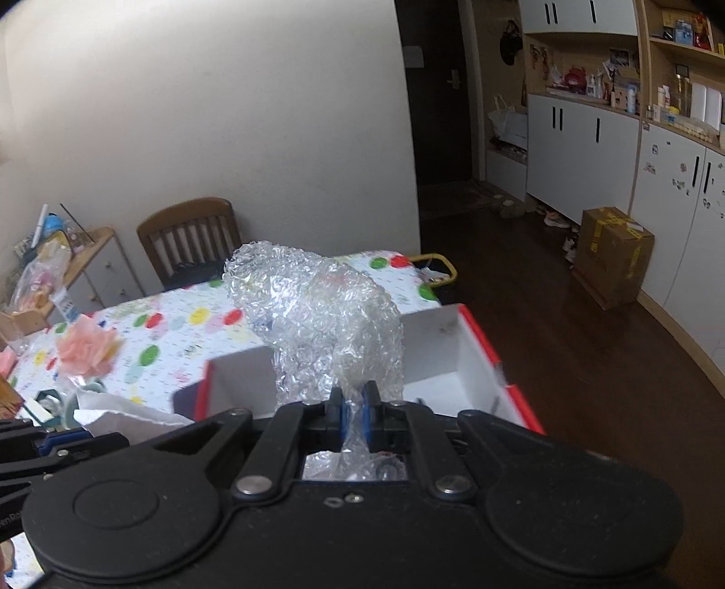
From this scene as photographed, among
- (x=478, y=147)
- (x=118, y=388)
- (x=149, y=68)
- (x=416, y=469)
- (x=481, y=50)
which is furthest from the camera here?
(x=478, y=147)

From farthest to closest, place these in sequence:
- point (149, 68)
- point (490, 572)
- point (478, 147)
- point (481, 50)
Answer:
point (478, 147) > point (481, 50) > point (149, 68) > point (490, 572)

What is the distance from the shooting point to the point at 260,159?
1.13 metres

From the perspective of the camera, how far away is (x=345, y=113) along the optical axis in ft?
3.57

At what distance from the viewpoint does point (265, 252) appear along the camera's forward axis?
19.5 cm

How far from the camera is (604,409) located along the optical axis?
3.313 feet

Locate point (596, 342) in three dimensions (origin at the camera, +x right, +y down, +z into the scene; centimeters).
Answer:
(112.0, 15.6, 127.2)

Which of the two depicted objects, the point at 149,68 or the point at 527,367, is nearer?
the point at 149,68

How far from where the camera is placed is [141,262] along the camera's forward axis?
49.07 inches

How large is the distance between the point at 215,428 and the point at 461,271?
74.48 inches

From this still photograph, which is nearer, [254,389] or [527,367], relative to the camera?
[254,389]

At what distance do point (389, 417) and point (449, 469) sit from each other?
0.131 feet

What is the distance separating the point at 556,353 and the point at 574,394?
0.754ft

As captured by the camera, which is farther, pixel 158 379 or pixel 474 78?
pixel 474 78

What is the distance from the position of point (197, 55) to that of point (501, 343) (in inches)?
65.97

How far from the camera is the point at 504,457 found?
64 mm

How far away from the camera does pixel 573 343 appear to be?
1299 millimetres

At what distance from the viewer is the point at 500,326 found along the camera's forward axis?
1464 mm

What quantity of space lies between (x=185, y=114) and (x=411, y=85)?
205.9cm

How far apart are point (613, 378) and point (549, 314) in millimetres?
475

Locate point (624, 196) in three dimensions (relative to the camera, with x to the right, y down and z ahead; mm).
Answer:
(1439, -602, 1308)

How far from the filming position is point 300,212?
50.60 inches

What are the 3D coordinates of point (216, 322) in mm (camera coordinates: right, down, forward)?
(-242, 25, 555)
